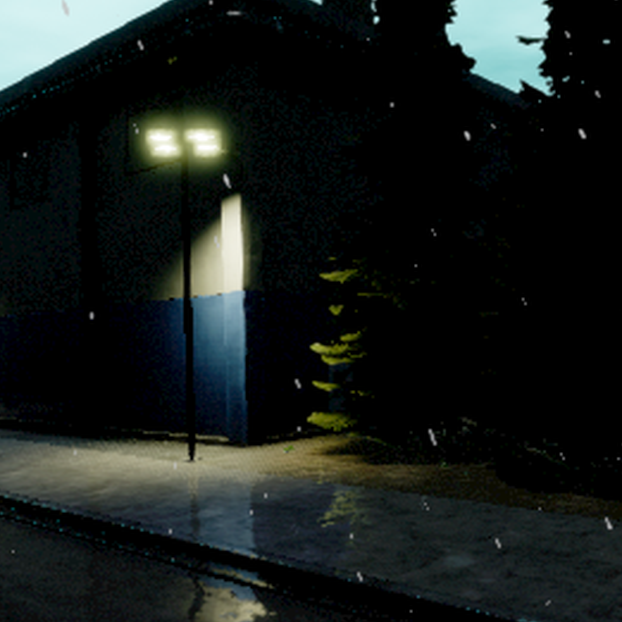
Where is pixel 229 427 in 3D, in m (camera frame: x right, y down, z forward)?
(-2.73, 3.99, 25.88)

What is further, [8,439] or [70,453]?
[8,439]

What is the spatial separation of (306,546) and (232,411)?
13.7 meters

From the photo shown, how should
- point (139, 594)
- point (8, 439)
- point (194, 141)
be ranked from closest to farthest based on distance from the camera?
1. point (139, 594)
2. point (194, 141)
3. point (8, 439)

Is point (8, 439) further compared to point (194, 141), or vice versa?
point (8, 439)

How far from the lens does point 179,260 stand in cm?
2865

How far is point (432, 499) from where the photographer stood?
15612 millimetres

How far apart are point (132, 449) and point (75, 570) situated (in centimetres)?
1410

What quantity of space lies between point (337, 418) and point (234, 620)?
13.9 metres

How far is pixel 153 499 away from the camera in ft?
54.7

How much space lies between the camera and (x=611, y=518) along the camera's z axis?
46.3 feet

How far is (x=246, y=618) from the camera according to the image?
32.8ft

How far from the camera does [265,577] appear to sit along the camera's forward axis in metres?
11.4

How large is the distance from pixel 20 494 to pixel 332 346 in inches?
383

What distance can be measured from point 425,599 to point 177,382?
20123 millimetres

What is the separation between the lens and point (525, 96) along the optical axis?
2006cm

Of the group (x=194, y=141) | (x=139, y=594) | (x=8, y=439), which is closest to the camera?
(x=139, y=594)

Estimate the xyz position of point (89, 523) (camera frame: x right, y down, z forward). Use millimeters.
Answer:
(-4324, 4163, 14989)

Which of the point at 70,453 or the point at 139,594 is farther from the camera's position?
the point at 70,453

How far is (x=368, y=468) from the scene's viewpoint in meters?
20.5

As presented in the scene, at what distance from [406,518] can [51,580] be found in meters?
6.17

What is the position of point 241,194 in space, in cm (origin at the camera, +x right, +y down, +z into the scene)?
(-232, -391, 2573)

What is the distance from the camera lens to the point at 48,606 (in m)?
10.8
